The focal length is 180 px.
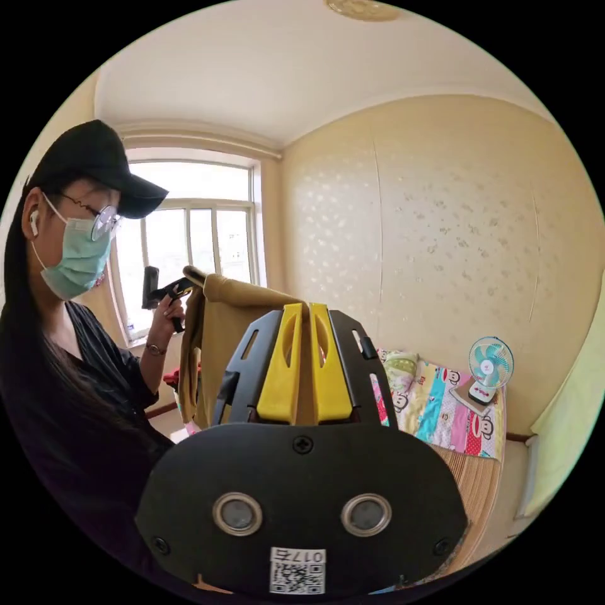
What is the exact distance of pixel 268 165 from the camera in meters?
2.007

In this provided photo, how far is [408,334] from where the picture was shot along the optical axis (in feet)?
4.588

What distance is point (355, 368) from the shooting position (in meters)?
0.075

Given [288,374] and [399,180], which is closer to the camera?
[288,374]

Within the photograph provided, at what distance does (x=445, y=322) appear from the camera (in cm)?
113.9

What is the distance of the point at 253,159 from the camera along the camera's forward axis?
187.6 cm

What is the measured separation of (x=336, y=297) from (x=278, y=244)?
115.8 centimetres

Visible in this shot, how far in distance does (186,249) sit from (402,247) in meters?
2.336

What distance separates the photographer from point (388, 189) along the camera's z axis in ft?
4.068

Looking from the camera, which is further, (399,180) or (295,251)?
(295,251)

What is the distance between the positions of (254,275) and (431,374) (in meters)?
2.416

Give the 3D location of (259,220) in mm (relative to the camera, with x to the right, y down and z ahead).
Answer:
(-579, -1222, 2212)

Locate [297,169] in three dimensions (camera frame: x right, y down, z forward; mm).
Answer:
(-66, -1848, 1909)

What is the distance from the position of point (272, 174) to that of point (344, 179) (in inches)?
46.85

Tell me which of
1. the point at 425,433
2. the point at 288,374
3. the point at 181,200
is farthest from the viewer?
the point at 181,200

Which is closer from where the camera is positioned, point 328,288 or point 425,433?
point 425,433

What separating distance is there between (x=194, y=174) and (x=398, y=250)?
2.538m

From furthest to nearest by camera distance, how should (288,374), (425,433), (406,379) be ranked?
1. (406,379)
2. (425,433)
3. (288,374)

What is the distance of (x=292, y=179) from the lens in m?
2.001

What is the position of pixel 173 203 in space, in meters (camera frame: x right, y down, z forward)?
(-1.549, -1.272, 1.575)

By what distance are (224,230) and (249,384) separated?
2538 millimetres

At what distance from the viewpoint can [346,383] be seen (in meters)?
0.070

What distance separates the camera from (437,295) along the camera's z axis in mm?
1157
